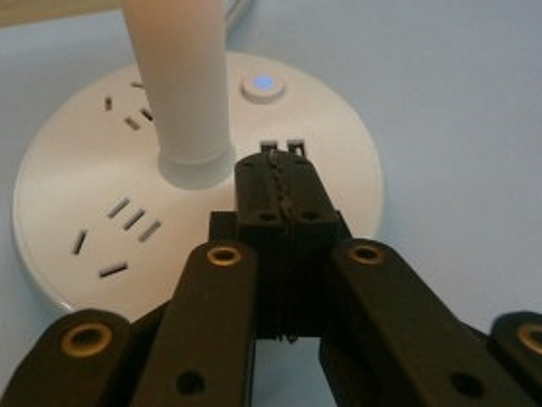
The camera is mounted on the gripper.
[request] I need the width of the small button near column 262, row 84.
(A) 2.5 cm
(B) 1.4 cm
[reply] (B)
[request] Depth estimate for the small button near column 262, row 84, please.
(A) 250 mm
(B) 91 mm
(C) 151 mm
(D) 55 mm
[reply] (C)
